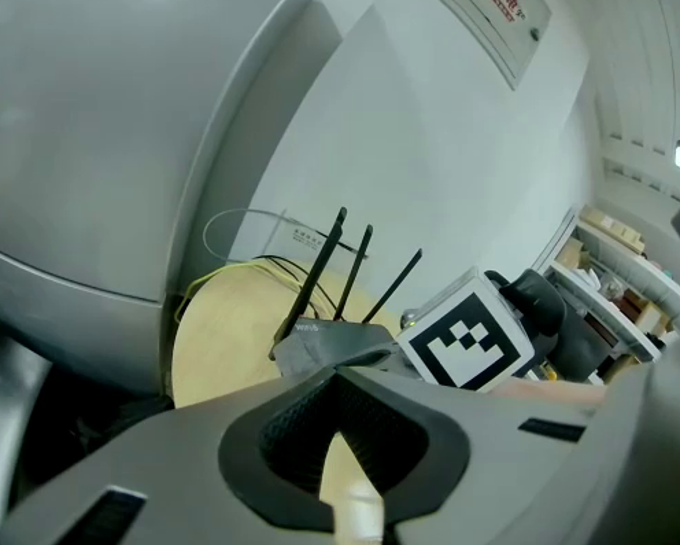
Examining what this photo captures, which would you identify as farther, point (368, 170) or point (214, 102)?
point (368, 170)

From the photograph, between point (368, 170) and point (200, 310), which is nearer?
point (200, 310)

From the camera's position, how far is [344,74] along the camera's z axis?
38.1cm

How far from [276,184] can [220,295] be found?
0.329 m

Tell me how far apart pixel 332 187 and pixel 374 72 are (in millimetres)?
329

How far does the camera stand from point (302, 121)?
1.406 feet

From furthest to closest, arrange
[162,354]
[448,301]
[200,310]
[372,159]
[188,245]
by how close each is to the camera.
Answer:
[188,245], [372,159], [162,354], [200,310], [448,301]

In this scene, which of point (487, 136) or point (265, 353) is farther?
point (487, 136)

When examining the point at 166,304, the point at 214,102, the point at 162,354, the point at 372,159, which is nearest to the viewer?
the point at 214,102

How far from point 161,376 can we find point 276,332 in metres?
0.365

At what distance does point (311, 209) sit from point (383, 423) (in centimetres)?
55.6

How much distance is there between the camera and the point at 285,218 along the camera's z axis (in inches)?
21.96

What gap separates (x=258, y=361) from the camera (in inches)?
10.63

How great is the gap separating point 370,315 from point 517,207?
0.884m

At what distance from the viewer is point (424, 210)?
2.120ft

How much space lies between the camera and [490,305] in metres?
0.108

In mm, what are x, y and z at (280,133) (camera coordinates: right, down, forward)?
(-167, -385, 494)

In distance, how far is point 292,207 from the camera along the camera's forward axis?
0.549 m

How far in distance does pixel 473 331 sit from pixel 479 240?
0.870 metres

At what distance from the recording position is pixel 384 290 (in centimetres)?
80.6

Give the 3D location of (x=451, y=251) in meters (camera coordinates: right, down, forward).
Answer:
(0.457, -0.081, 0.782)

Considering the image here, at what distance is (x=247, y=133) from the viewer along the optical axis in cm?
53.0

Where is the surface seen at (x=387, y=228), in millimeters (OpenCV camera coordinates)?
(154, -143, 654)
